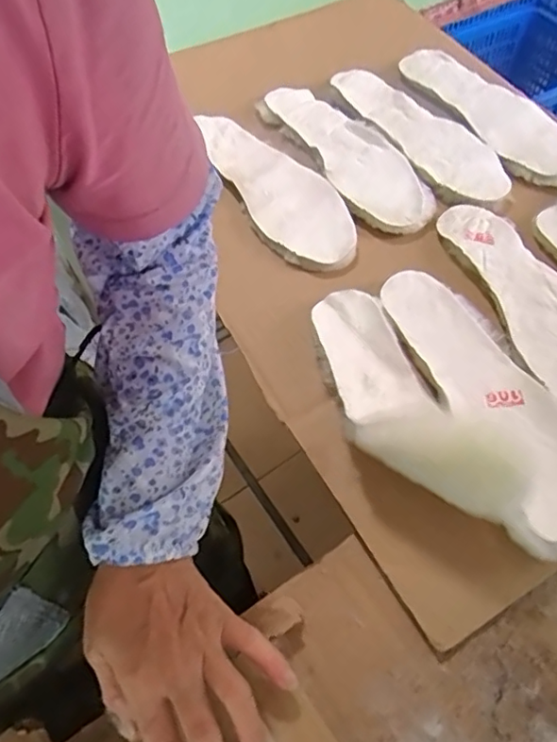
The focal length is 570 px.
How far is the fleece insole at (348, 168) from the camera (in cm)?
66.8
